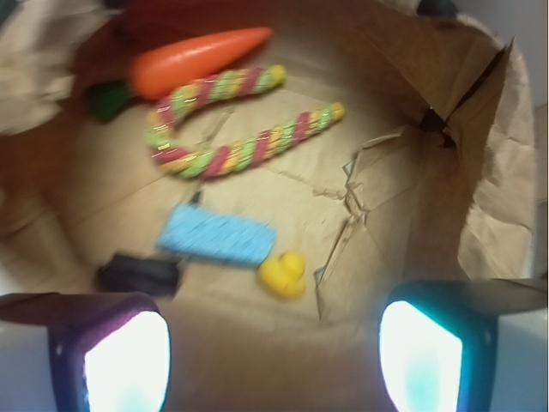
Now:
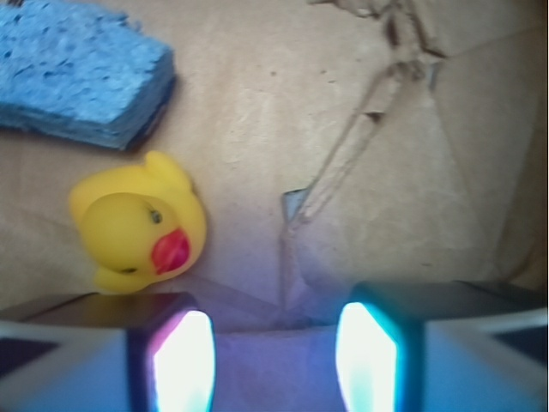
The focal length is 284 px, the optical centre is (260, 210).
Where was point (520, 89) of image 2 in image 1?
[402, 217]
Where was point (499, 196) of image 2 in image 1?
[399, 261]
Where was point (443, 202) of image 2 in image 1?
[377, 266]
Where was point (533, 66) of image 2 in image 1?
[407, 205]
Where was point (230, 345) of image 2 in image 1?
[302, 336]
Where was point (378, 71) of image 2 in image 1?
[344, 220]
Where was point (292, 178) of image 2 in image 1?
[317, 265]
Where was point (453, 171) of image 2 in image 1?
[378, 254]
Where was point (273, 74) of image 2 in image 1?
[305, 227]
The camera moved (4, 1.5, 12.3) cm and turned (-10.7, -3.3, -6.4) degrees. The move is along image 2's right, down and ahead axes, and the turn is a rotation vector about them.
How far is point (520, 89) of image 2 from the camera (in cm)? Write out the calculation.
Same point in image 1: (402, 217)
Lens distortion: too large to triangulate
Estimated depth ≈ 7.4 cm
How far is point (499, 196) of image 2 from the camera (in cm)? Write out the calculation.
Same point in image 1: (399, 261)
Lens distortion: too large to triangulate
Estimated depth ≈ 7.8 cm
